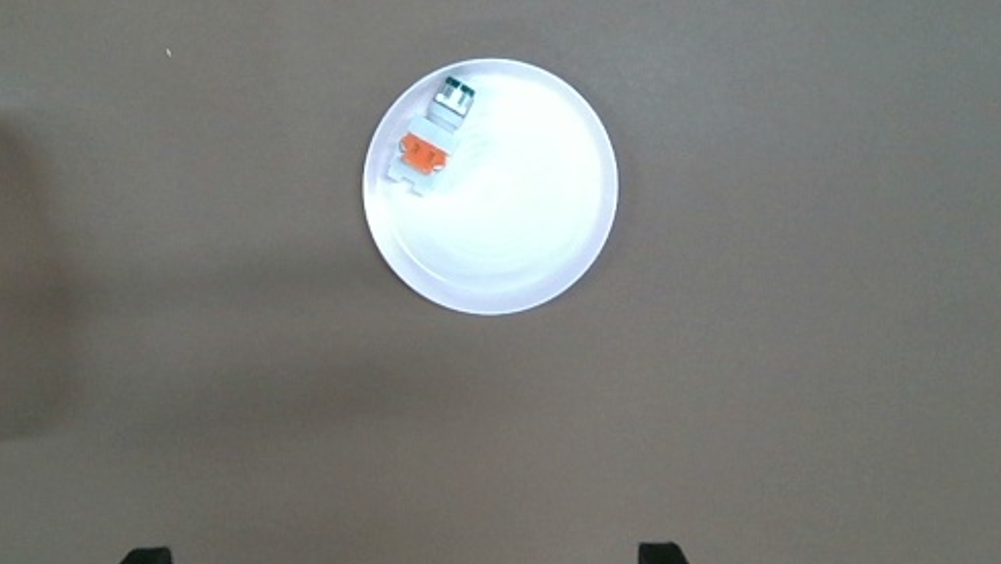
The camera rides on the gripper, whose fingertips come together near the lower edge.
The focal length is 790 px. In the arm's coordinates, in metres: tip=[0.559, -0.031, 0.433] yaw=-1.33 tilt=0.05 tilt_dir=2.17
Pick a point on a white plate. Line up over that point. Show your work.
White plate: at (515, 220)
Going straight down, the gripper lands at: (464, 277)
Gap right in the image ≈ 0.038 m
Gap up in the image ≈ 0.042 m
Image right, in the arm's axes = (cos(yaw), sin(yaw)) = (cos(-1.33), sin(-1.33)) = (0.238, -0.971)
Image up, in the arm's axes = (-sin(yaw), cos(yaw)) = (0.971, 0.238)
Move = gap right · image right + gap up · image up = 0.038 · (0.238, -0.971) + 0.042 · (0.971, 0.238) = (0.050, -0.027) m
New position = tip + move = (0.559, -0.031) + (0.050, -0.027) = (0.609, -0.058) m
Length of the move = √(0.050² + (-0.027)²) = 0.057 m
Lined up before moving (within 0.02 m)? 0.057 ≥ 0.02, so no
